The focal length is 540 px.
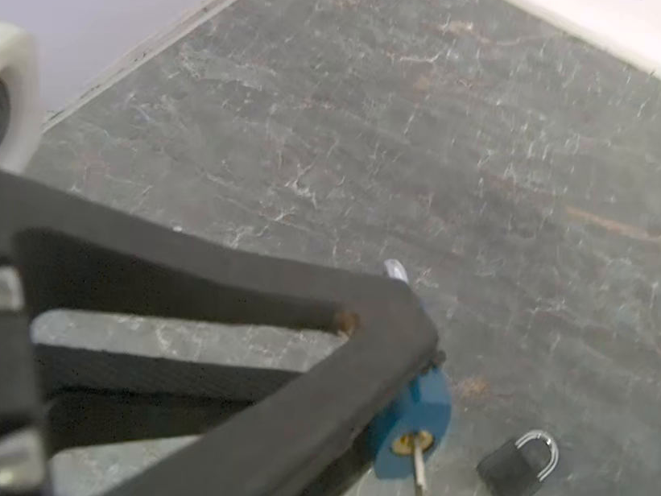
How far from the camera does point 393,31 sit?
0.555m

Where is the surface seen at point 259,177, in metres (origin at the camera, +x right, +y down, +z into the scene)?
(-0.055, -0.056, 0.475)

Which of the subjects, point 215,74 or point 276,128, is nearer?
point 276,128

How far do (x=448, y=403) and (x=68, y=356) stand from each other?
7.0 cm

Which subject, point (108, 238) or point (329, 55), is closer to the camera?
point (108, 238)

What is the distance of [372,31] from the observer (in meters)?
0.557

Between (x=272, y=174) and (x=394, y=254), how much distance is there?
12.7 centimetres

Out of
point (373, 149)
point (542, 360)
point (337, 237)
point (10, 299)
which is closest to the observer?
point (10, 299)

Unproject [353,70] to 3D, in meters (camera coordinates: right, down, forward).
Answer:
(0.026, -0.163, 0.530)

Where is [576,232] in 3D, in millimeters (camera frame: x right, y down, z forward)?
(203, -12, 418)

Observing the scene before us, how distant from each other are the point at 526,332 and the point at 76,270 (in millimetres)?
351

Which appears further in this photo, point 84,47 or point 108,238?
point 84,47

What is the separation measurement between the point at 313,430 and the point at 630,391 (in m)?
0.354

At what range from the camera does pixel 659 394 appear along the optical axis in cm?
34.7

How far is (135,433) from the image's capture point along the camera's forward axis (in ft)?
0.367

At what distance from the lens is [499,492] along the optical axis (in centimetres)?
32.1

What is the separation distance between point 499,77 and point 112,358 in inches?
19.04

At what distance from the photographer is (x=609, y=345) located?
0.369 meters

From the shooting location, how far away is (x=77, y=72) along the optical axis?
0.549 metres

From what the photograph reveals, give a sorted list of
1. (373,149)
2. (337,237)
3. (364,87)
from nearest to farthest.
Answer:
(337,237)
(373,149)
(364,87)

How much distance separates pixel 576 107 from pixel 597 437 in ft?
0.949

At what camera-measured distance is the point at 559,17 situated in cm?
54.7

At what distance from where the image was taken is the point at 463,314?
15.46 inches
